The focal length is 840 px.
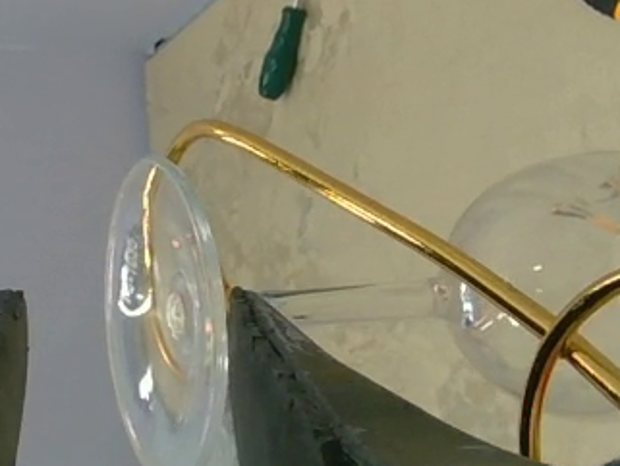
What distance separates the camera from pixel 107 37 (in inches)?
40.29

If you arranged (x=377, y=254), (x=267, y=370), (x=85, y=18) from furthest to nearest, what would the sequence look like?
(x=85, y=18) > (x=377, y=254) > (x=267, y=370)

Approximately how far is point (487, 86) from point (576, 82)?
0.229 feet

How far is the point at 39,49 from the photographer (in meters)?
1.031

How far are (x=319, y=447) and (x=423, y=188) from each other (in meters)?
0.563

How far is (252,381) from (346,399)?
0.023 meters

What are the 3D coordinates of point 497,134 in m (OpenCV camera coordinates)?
(0.117, -0.065, 0.575)

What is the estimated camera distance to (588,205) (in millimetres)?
523

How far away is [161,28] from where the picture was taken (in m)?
1.018

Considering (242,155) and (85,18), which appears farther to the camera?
(85,18)

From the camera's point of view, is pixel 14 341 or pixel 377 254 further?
pixel 377 254

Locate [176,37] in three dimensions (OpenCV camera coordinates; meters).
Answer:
(-0.161, -0.236, 0.993)

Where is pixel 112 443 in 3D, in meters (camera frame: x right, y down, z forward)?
(-0.243, 0.259, 1.025)

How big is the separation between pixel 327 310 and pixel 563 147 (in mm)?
280

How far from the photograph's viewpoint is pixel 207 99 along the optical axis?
0.932m

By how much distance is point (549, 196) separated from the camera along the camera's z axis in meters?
0.545

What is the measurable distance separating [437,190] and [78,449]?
600 millimetres

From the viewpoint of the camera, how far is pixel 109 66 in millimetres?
1078

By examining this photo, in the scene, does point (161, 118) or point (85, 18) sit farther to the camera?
point (161, 118)

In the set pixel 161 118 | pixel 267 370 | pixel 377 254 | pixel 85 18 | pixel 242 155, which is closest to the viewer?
pixel 267 370

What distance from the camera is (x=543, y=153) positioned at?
1.794 feet

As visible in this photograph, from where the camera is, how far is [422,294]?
2.125 feet

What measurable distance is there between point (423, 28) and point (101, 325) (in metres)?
0.593
